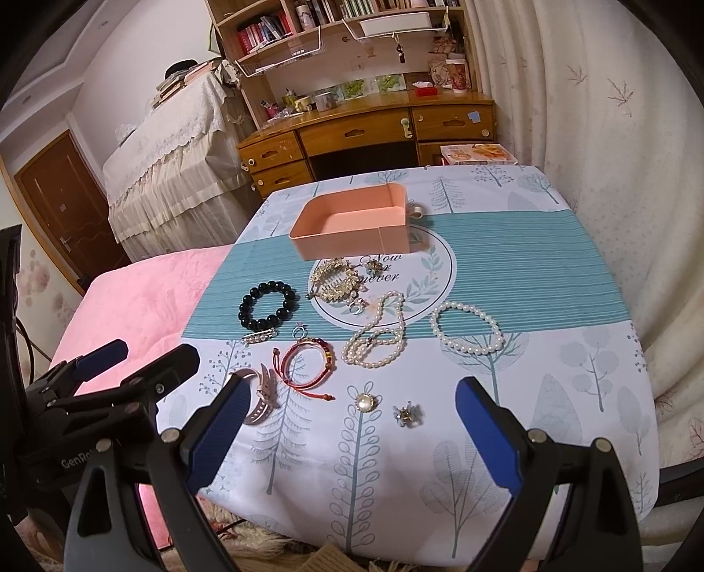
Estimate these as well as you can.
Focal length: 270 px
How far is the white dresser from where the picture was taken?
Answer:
I can't answer that: there isn't a white dresser in the photo.
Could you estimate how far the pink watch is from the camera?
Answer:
around 27.4 centimeters
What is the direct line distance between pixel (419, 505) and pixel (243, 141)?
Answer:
around 151.5 centimeters
